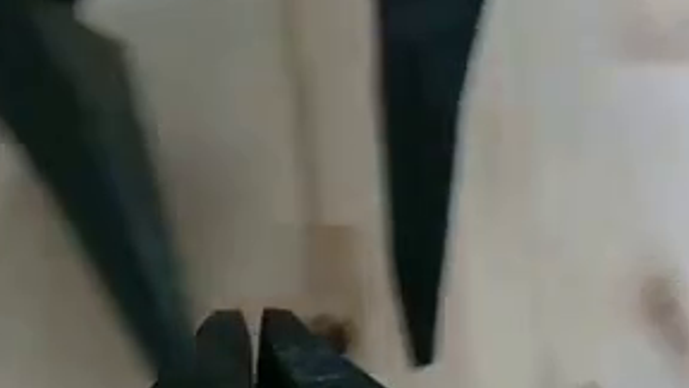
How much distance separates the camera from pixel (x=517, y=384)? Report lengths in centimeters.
I'd say 15.6 centimeters.
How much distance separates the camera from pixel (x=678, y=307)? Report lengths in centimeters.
I'd say 17.2 centimeters.
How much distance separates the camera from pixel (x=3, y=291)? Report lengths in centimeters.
I'd say 14.8 centimeters.
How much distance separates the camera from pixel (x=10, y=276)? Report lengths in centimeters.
I'd say 15.0 centimeters.
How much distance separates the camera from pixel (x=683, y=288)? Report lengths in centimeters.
I'd say 17.5 centimeters.
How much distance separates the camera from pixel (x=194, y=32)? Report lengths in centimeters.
I'd say 19.5 centimeters.
